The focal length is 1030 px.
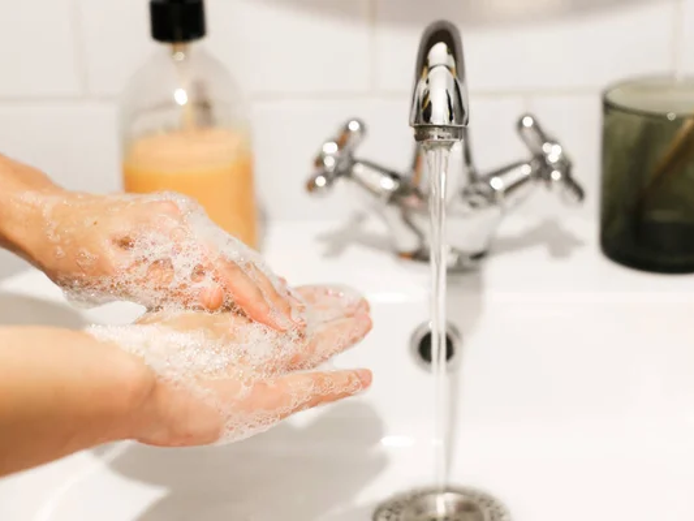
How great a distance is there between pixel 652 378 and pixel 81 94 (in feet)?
1.41

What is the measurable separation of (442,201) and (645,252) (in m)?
0.19

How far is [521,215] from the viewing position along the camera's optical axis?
75cm

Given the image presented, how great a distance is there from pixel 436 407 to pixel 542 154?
17cm

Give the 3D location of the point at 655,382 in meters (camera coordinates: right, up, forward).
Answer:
(0.19, -0.08, 0.64)

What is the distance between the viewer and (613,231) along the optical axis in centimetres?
68

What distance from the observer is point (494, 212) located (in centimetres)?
66

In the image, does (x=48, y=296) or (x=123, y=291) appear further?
(x=48, y=296)

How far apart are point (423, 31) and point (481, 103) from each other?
0.33ft

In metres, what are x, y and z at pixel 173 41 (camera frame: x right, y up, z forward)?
(-0.10, 0.13, 0.62)

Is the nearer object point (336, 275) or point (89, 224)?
point (89, 224)

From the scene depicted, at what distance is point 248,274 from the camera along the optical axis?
1.74 feet

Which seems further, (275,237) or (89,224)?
(275,237)

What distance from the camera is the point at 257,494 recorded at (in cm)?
62

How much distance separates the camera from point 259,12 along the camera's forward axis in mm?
689

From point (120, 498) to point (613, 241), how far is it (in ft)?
1.17

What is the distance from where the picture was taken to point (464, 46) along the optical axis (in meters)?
0.69

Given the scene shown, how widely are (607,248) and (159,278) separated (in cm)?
31

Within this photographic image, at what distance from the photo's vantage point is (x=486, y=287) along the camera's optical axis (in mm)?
660

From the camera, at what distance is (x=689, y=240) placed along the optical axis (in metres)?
0.67

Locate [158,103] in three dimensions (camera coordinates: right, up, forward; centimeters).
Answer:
(-12, 10, 66)
